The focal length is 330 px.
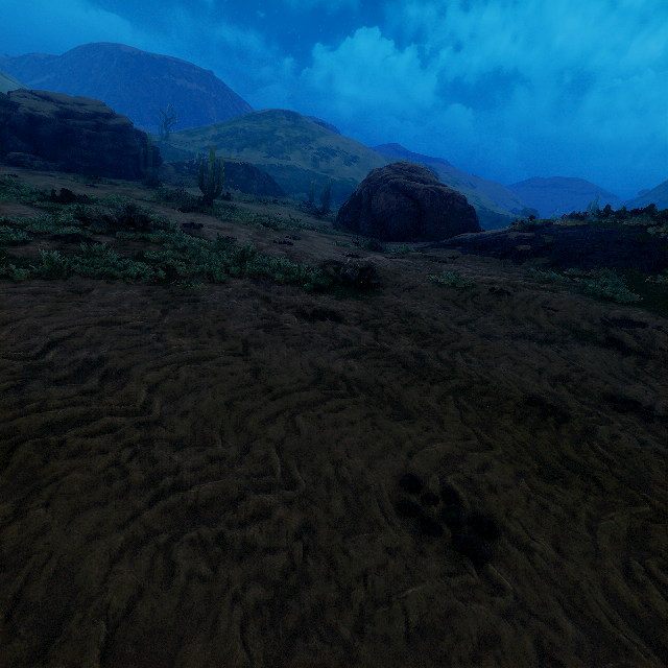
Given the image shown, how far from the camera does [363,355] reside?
461cm

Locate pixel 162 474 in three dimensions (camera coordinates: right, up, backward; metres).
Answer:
(-1.18, -0.97, -2.30)

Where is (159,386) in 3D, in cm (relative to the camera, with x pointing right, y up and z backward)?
(-168, -51, -320)

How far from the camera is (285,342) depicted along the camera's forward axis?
14.8ft

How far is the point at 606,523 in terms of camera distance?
2580mm

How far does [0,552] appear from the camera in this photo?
67.1 inches

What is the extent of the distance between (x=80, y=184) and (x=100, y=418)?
1946 centimetres

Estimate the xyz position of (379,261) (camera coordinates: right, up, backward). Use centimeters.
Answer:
(137, 219, -1010)

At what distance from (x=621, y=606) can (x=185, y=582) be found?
8.45 ft

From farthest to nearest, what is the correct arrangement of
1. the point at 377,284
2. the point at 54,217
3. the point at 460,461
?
the point at 54,217 > the point at 377,284 > the point at 460,461

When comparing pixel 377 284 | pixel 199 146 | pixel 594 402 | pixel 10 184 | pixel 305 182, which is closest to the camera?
pixel 594 402

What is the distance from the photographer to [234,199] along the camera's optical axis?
26.4 meters

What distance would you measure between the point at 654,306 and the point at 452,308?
4519 mm

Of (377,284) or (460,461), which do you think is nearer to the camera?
(460,461)

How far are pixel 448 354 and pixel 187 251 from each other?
663cm

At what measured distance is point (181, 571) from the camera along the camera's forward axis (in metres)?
1.76

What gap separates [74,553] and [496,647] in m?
2.25

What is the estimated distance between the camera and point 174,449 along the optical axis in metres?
2.54

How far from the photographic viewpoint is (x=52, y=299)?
14.6 feet

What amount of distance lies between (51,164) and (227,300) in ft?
77.5

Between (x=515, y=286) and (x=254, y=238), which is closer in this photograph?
(x=515, y=286)

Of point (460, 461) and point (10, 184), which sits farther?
point (10, 184)

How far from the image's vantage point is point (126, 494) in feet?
6.97
